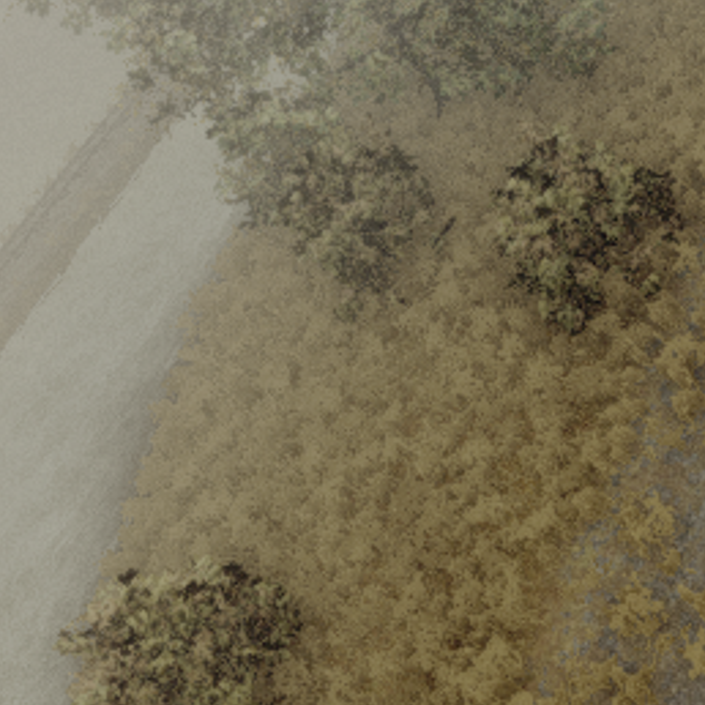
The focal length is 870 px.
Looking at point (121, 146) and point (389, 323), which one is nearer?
point (389, 323)

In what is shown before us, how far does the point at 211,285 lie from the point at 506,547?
1218 centimetres

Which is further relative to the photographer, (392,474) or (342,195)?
(342,195)

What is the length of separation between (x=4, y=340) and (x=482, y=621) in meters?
23.9

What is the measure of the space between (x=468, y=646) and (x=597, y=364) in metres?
4.47

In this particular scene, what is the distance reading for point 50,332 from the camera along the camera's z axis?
2879cm

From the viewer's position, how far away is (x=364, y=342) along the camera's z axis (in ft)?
55.3

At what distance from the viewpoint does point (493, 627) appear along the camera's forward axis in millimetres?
11065

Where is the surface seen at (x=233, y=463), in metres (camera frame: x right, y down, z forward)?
(-2.28, 2.14, 16.92)

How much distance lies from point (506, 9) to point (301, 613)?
1062 centimetres

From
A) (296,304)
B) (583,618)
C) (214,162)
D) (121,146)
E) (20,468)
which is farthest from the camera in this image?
(121,146)

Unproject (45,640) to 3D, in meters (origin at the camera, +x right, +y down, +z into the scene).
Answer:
(-6.26, 5.89, 17.96)

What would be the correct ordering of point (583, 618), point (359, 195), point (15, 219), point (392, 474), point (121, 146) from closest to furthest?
point (583, 618) < point (392, 474) < point (359, 195) < point (121, 146) < point (15, 219)

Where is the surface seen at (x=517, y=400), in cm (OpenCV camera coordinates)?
(259, 75, 1356)

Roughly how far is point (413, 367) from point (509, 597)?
567 cm

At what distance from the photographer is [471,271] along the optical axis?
1631 centimetres

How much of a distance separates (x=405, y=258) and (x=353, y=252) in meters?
1.81

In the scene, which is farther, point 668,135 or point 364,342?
point 364,342

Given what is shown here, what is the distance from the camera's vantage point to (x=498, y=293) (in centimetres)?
1516

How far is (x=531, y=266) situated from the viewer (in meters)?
13.0

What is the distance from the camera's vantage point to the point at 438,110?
21.0 meters
